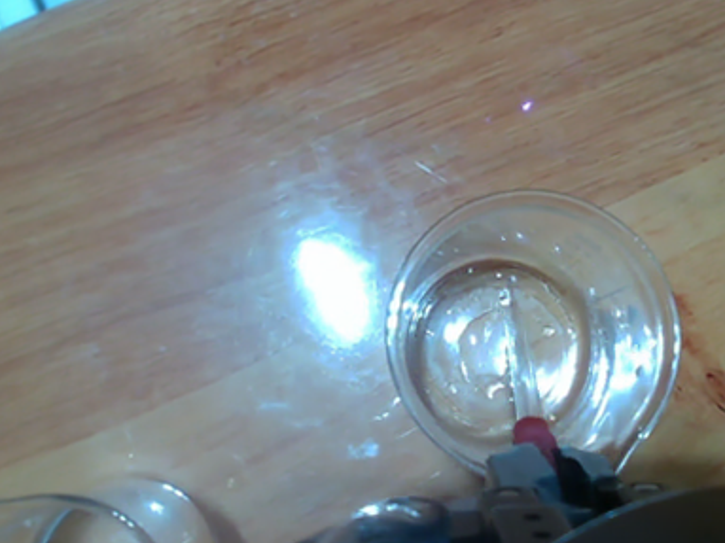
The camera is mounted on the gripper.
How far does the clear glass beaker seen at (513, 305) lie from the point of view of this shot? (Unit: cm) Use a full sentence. The clear glass beaker seen at (513, 305) sits 33.3 centimetres from the camera.
